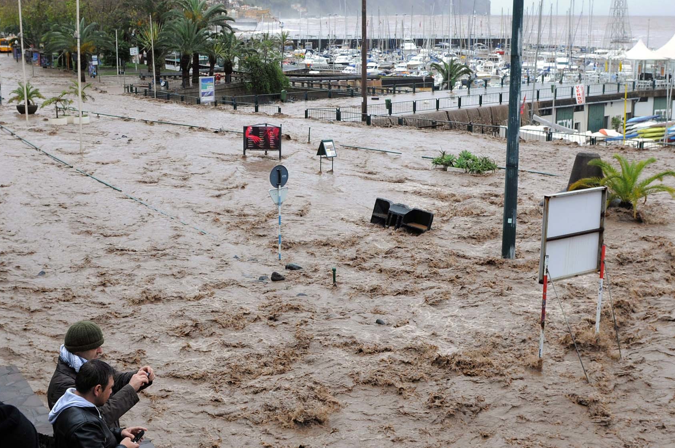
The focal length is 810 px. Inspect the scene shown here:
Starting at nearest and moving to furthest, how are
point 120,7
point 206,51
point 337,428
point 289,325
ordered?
1. point 337,428
2. point 289,325
3. point 206,51
4. point 120,7

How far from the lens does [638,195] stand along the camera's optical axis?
55.6 feet

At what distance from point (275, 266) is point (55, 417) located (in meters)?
9.48

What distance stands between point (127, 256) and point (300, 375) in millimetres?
6235

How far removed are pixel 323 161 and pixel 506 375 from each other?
1579 centimetres

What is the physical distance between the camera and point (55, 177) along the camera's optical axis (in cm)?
2194

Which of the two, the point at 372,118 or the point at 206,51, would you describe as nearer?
the point at 372,118

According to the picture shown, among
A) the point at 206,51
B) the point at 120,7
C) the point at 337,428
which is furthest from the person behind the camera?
the point at 120,7

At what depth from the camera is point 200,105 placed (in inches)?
1636

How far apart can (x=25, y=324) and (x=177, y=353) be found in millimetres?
2570

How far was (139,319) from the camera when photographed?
37.6 feet

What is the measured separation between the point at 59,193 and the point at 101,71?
1811 inches

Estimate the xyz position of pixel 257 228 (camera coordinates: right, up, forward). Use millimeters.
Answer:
(-1634, -97, 16622)

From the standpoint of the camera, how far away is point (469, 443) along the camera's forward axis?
779cm

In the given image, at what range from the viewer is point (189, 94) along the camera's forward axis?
46605 millimetres

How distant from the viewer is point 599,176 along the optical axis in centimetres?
1764

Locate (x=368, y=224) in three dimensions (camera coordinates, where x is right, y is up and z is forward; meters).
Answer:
(0.65, -0.01, 17.07)

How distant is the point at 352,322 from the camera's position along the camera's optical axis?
37.3ft

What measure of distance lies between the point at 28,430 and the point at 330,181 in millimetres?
19209

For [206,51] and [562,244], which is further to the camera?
[206,51]

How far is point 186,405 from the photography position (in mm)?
8698

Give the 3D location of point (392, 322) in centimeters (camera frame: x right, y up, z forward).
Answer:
(76, -138, 1130)
